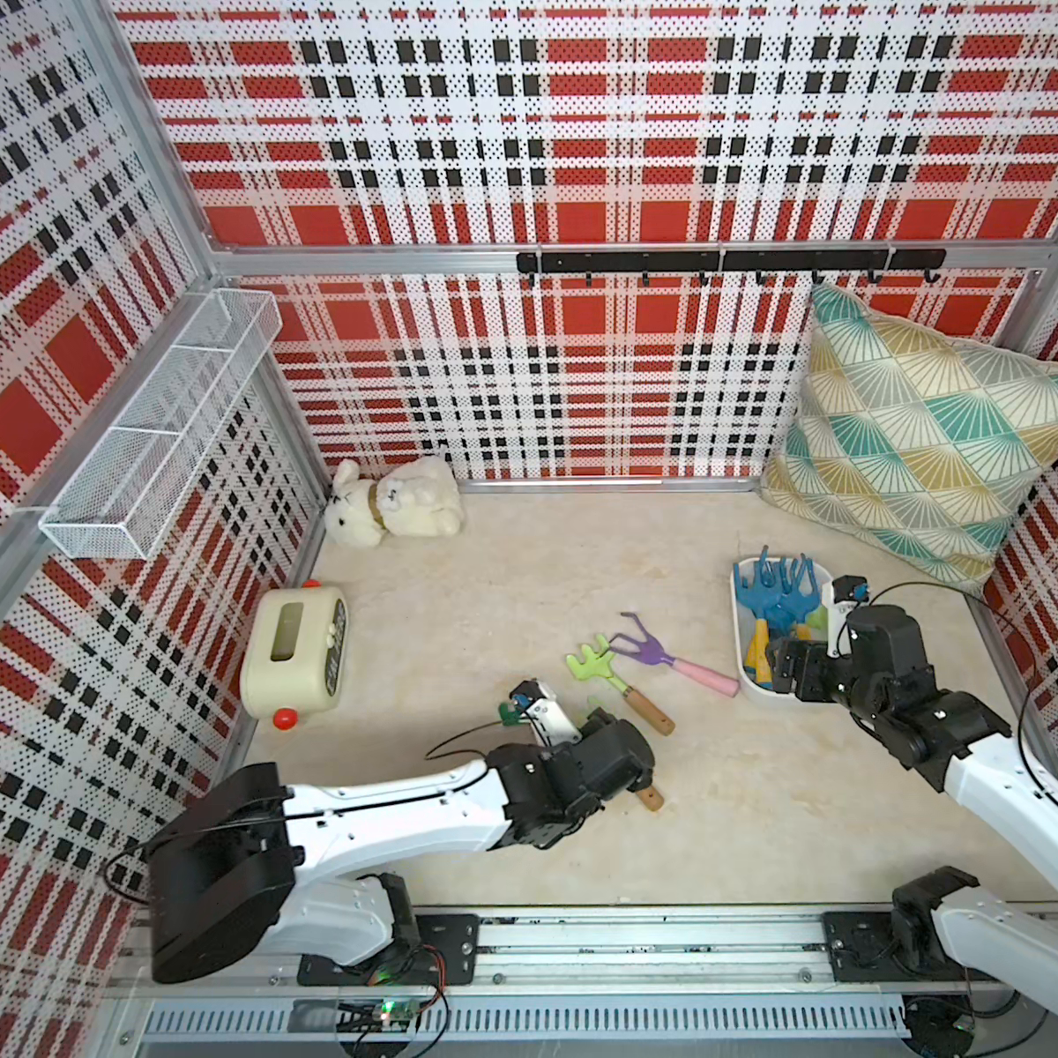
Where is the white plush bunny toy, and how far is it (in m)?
(421, 496), 1.067 m
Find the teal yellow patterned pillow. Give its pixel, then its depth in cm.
(912, 445), 93.6 cm
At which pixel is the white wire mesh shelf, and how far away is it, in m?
(119, 502), 0.699 m
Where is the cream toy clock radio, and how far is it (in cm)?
(294, 648), 90.0 cm
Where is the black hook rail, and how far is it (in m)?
(873, 260), 0.906 m
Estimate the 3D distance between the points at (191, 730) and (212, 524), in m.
0.291
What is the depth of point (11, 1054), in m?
0.614
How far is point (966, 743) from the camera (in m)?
0.549
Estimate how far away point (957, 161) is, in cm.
83.7
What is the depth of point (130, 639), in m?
0.777
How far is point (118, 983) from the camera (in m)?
0.741
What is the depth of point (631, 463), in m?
1.278
